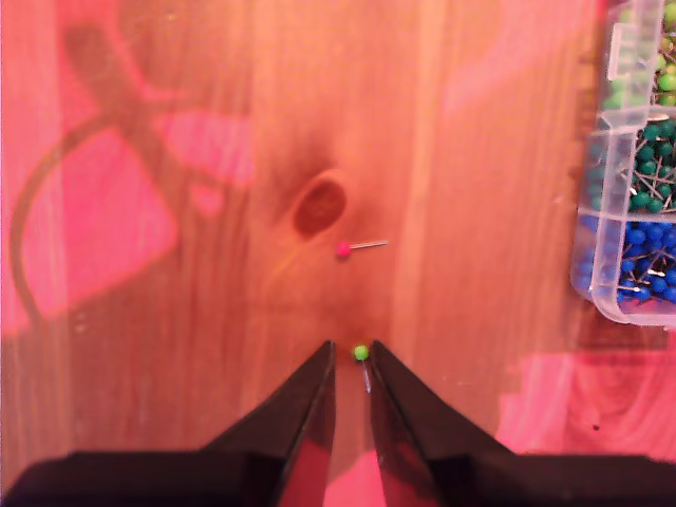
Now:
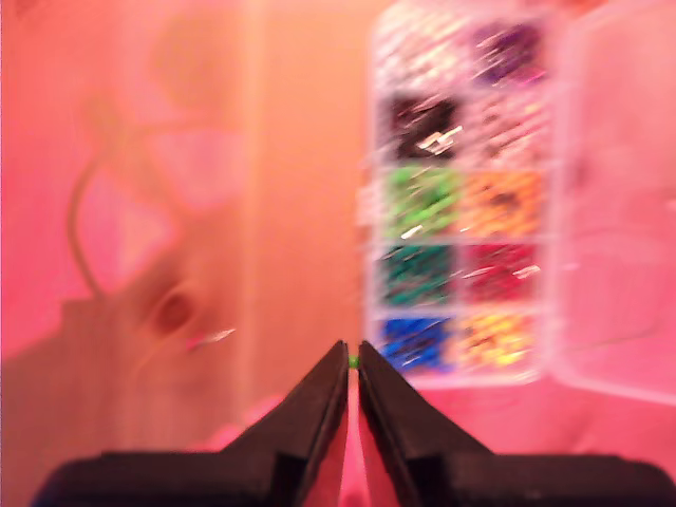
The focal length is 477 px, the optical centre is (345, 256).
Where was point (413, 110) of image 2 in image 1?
out of view
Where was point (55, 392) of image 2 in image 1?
[163, 304]
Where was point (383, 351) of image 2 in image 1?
[606, 274]
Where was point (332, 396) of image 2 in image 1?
on the gripper
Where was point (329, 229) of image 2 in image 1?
[544, 93]
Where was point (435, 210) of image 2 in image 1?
out of view
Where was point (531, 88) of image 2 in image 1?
out of view
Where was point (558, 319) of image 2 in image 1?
out of view
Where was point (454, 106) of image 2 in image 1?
out of view
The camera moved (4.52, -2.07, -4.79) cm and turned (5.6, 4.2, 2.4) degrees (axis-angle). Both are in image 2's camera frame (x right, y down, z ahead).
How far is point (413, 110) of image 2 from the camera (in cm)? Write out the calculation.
In image 1: out of view, so can't triangulate
Depth ~ 16.9 cm
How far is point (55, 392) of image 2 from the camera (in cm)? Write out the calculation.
In image 1: (163, 304)
Lens distortion: small
With the camera's turn undone = (163, 304) rotated by (-5.6, -4.2, -2.4) degrees = (122, 363)
Shift in x = 122 - 55 = 67 px
Pixels from centre = 122 - 345 = -223 px
Depth = (focal length * move right - pixels from centre * move ahead) / shift = (477 * 4.52 - (-223) * (-4.79)) / 67 = (2156.04 - 1068.17) / 67 = 1087.87 / 67 = 16.2 cm
